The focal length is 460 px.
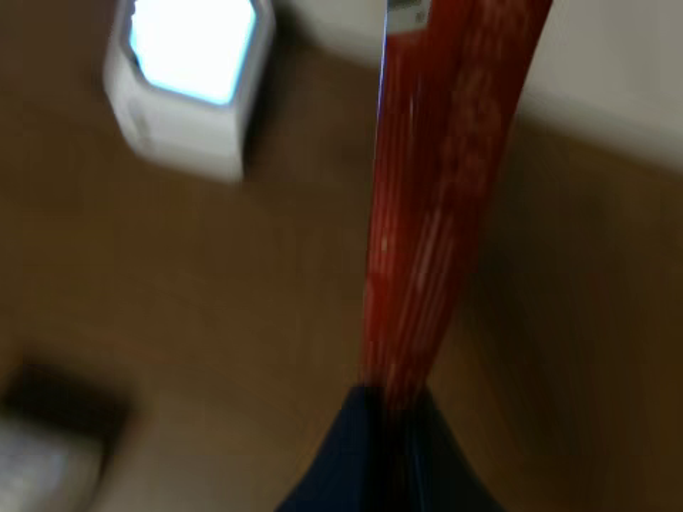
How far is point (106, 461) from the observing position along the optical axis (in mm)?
309

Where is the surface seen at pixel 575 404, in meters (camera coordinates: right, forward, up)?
(0.182, 0.343, -0.116)

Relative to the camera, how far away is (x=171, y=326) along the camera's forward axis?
335 millimetres

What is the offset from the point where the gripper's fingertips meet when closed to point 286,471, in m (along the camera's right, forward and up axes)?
(-0.045, 0.221, -0.111)

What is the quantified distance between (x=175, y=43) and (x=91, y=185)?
0.124 m

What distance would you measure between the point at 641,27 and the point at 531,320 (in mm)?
235

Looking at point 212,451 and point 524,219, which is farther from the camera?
point 524,219

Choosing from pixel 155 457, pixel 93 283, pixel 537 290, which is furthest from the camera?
pixel 537 290

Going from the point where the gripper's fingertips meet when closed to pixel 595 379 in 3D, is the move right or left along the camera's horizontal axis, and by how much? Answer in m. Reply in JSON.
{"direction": "right", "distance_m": 0.194}

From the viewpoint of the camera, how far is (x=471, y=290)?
14.18 inches

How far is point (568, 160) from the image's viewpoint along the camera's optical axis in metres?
0.401

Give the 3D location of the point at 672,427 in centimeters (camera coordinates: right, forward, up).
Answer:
(26.4, 34.3, -13.7)

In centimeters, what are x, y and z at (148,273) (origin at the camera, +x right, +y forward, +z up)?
(-13.7, 34.3, -1.3)

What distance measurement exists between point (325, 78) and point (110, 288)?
238 millimetres

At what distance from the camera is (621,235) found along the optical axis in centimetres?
38.6

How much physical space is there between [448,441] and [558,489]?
328 mm

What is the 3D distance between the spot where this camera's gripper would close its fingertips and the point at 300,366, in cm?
24.7

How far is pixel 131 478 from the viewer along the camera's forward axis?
30.7cm

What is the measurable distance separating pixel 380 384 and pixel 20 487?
244 mm

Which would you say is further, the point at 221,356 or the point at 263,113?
the point at 263,113

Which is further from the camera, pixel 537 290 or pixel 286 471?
pixel 537 290

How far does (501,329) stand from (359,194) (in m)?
0.156

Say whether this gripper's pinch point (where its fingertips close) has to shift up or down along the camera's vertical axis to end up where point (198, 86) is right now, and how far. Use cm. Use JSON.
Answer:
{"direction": "up", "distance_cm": 14.7}

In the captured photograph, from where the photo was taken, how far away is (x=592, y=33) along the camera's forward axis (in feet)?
1.102

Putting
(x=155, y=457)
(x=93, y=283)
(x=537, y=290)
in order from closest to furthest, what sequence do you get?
1. (x=155, y=457)
2. (x=93, y=283)
3. (x=537, y=290)

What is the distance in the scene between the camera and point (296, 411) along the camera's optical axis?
0.326m

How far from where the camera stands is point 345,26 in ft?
1.323
